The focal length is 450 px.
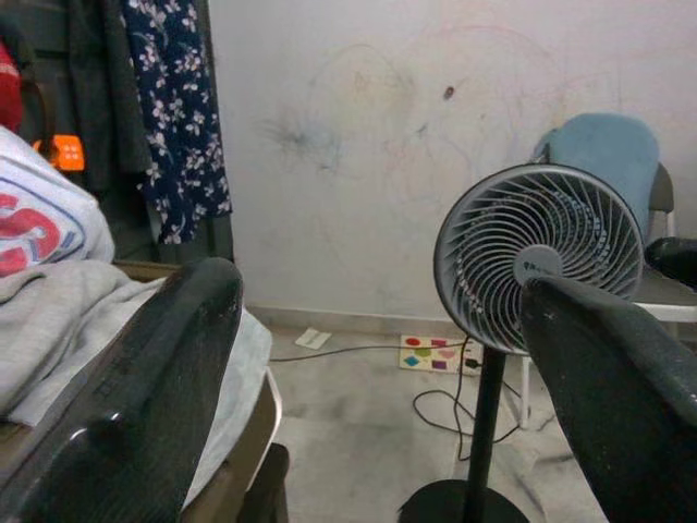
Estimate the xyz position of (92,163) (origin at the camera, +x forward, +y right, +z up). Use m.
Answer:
(0.849, -0.502, 0.183)

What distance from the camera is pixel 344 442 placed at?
1131 mm

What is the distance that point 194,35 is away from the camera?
1.087 metres

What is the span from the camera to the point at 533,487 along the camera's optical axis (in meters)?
0.997

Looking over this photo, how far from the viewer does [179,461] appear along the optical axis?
0.071 metres

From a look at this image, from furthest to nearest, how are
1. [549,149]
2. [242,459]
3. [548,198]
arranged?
[549,149], [548,198], [242,459]

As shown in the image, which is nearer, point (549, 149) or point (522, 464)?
point (522, 464)

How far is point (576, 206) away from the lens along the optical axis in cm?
55.7

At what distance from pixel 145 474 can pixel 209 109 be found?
4.029 ft

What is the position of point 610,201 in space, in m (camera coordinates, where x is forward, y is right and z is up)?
(0.546, 0.320, 0.072)

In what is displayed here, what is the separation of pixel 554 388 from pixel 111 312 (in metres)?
0.322

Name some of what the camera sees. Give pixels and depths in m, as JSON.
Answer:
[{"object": "fan", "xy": [539, 256], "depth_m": 0.562}]

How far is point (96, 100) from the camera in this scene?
843 millimetres

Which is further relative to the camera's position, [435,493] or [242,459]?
[435,493]

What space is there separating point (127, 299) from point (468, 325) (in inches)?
16.60

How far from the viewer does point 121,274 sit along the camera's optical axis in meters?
0.396

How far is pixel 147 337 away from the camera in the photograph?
0.218 ft

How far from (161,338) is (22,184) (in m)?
0.411
